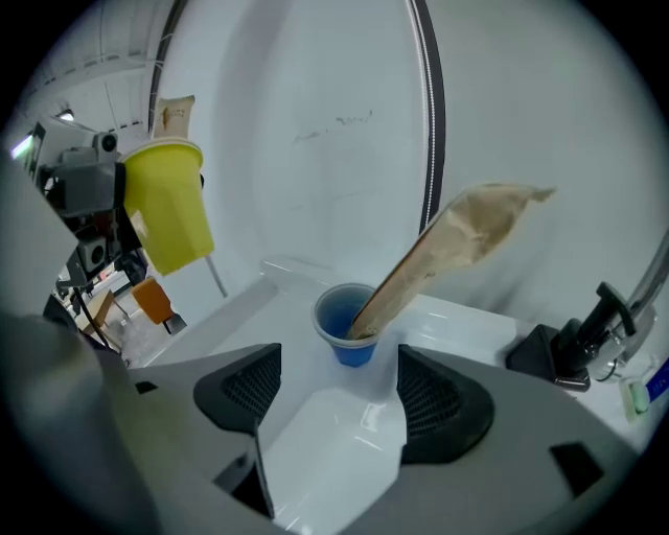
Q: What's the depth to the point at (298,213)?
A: 238 millimeters
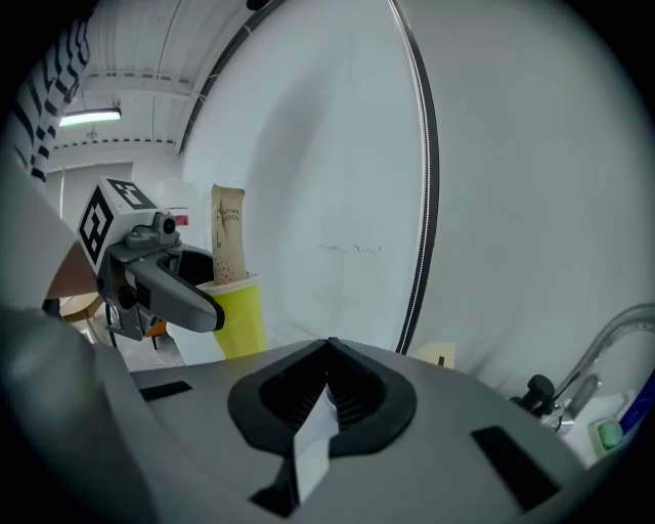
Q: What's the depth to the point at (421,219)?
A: 171 millimeters
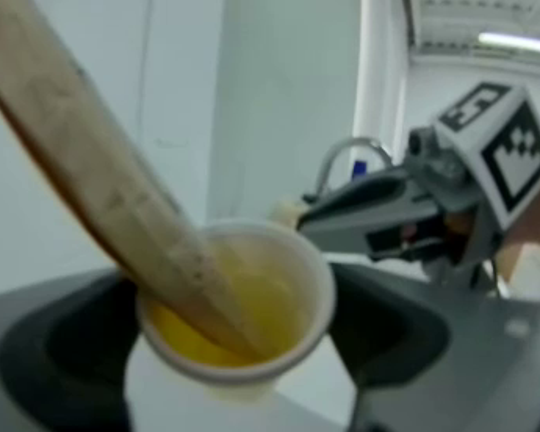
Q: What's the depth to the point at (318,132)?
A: 965 millimeters
